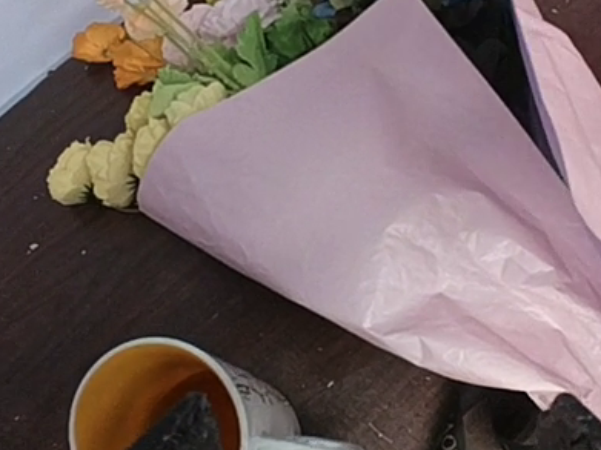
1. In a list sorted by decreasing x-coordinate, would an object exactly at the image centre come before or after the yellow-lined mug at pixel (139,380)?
Before.
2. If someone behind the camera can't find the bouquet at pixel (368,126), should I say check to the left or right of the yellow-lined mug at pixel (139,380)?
Right.
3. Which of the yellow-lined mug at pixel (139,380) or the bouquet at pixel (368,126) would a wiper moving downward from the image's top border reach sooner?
The bouquet.
